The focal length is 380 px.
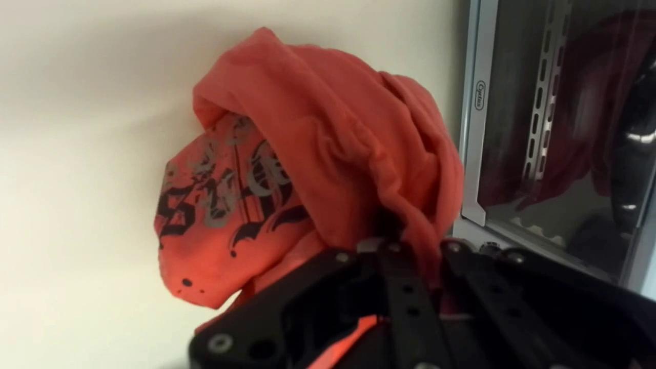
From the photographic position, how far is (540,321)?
86 millimetres

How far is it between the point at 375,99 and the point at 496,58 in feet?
0.77

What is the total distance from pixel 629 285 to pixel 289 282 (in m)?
0.26

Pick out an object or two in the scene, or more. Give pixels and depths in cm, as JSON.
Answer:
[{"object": "cloth", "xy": [333, 143], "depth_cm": 14.7}]

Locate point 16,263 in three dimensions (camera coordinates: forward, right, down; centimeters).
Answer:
(25.6, -21.3, 5.3)

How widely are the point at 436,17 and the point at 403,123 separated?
0.24m

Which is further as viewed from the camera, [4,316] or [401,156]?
[4,316]

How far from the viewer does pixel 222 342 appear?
0.281 ft

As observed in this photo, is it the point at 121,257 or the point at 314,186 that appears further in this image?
the point at 121,257

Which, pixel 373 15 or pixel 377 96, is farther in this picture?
pixel 373 15

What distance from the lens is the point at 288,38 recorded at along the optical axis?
0.29m

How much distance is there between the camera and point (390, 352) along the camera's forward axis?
0.259 ft

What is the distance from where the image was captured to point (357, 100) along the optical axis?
151 mm

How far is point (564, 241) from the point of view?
12.40 inches

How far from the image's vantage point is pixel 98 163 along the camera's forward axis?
0.26 meters

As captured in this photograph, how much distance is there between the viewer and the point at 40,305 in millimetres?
271

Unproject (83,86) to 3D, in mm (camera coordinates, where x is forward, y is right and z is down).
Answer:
(240, -157, -63)

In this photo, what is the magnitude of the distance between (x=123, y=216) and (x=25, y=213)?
2.25 inches
